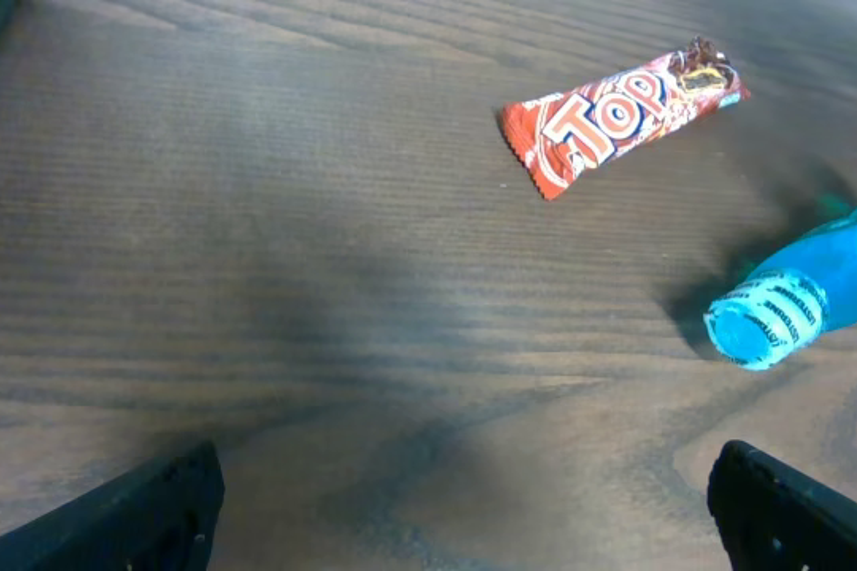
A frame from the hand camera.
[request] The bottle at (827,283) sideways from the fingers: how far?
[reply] 0.155 metres to the right, roughly.
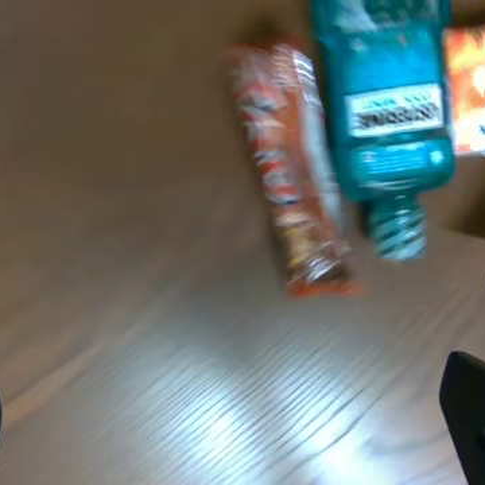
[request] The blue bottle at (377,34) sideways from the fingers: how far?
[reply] 0.100 metres to the right, roughly.
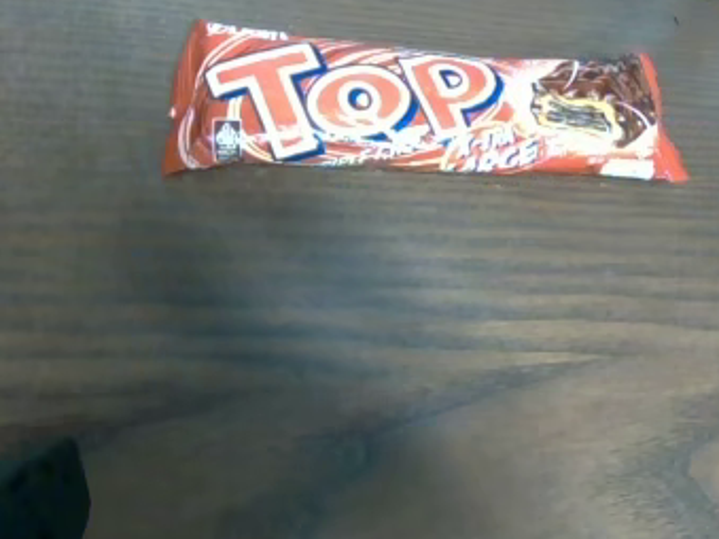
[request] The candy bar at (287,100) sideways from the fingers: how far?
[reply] 0.036 metres to the left, roughly.
